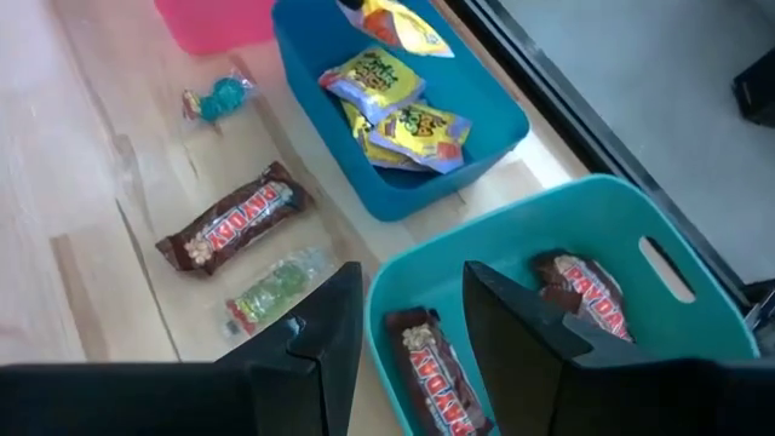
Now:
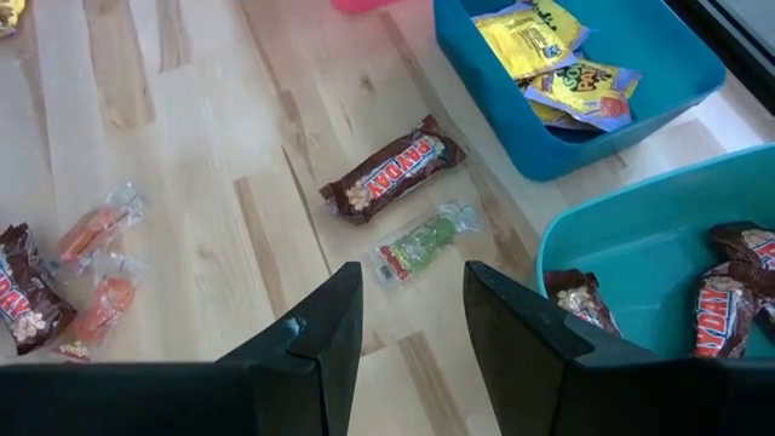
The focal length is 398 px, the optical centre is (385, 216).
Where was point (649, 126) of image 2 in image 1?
[479, 168]
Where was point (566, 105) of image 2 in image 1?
[407, 149]
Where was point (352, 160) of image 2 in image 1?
[197, 210]
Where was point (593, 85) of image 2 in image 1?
[431, 131]
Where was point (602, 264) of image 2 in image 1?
[444, 299]
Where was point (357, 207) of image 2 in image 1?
[198, 261]
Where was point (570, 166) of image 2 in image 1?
[411, 208]
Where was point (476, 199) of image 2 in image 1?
[328, 243]
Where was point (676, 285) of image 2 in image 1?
hidden
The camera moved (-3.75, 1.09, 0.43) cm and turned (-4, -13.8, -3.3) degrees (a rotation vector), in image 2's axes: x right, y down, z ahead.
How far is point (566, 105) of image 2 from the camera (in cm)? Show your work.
In image 1: (407, 149)
Lens distortion: small
Corrected for the turn = (407, 149) rotated by (4, 13.8, 3.3) degrees = (512, 121)
Disparity in x = 512 − 566 = -54 px
Pixels from centre = 512 − 385 = 127 px
Depth = (focal length × move right − pixels from centre × move ahead) ÷ disparity = (398 × (-3.75) − 127 × 0.43) ÷ (-54) = (-1492.5 − 54.61) ÷ (-54) = -1547.11 ÷ (-54) = 28.7 cm
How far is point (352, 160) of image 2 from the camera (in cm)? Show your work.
In image 1: (197, 210)
Lens distortion: small
Corrected for the turn = (197, 210) rotated by (4, 13.8, 3.3) degrees = (305, 176)
Disparity in x = 305 − 352 = -47 px
Pixels from centre = 305 − 385 = -80 px
Depth = (focal length × move right − pixels from centre × move ahead) ÷ disparity = (398 × (-3.75) − (-80) × 0.43) ÷ (-47) = (-1492.5 − (-34.4)) ÷ (-47) = -1458.1 ÷ (-47) = 31.0 cm
